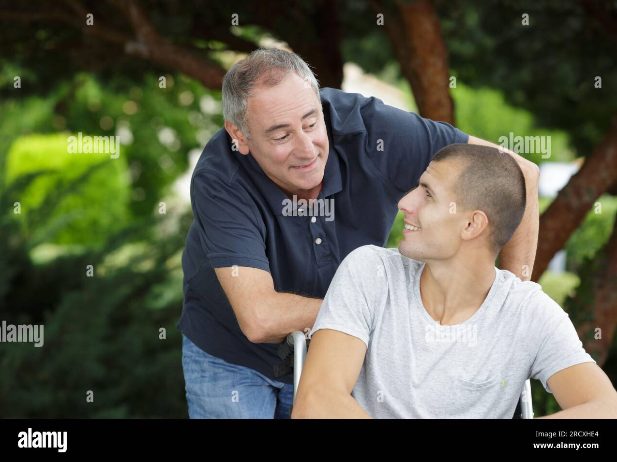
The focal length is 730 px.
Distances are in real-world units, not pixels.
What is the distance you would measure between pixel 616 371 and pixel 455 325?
4073 mm

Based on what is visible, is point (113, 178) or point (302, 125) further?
point (113, 178)

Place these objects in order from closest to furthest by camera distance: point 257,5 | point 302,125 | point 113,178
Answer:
point 302,125, point 257,5, point 113,178

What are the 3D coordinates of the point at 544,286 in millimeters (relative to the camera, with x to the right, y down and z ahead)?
(2687, 637, 8368)

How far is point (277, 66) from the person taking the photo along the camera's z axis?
2271 millimetres

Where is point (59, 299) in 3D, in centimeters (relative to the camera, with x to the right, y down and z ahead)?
(-181, 50, 534)

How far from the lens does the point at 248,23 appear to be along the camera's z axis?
407cm

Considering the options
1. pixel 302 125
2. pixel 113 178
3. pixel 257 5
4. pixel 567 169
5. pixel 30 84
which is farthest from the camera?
pixel 113 178

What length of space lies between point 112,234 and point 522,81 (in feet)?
10.8

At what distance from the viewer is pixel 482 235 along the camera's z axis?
203 centimetres

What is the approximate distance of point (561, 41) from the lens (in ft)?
14.7

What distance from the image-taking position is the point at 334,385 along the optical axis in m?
1.86

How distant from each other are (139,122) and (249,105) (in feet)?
32.4

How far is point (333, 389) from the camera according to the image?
1855 mm

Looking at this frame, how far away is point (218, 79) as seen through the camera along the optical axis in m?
3.61

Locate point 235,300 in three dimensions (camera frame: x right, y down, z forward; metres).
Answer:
(-0.21, 0.20, 2.12)

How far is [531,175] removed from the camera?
7.63ft

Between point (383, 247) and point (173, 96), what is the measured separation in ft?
12.6

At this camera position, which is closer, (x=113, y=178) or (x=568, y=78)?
(x=568, y=78)

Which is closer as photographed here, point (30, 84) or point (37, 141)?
point (30, 84)

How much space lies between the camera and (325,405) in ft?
5.99

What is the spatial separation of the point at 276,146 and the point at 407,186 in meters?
0.48

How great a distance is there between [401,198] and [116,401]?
2.96 m
